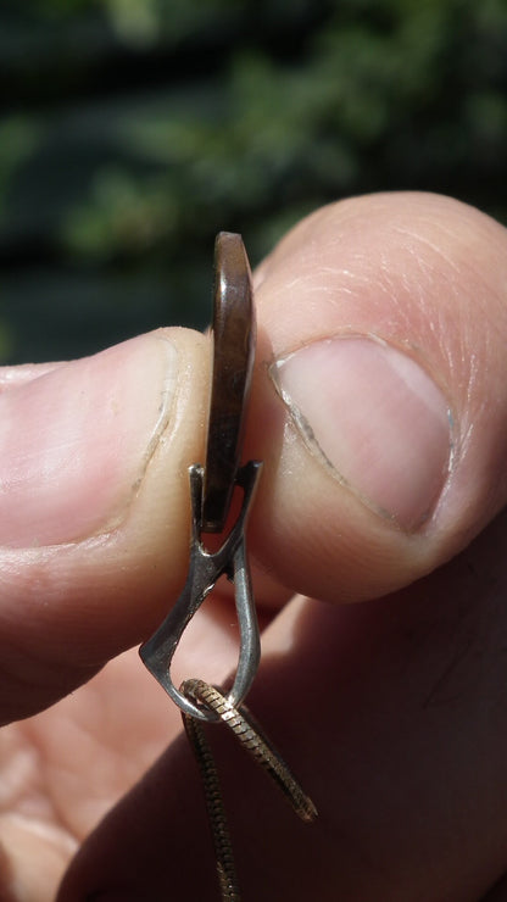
The distance between the lens and the thin snake chain at (211, 774) is 9 cm.
The estimated depth of the surface at (39, 550) from the camera is 9 cm.
The photo places the surface at (6, 413) at a depth of 9 cm.
The camera's distance to the surface at (244, 505) comes out to 9 cm.
The depth at the surface at (189, 369) is 9 cm.
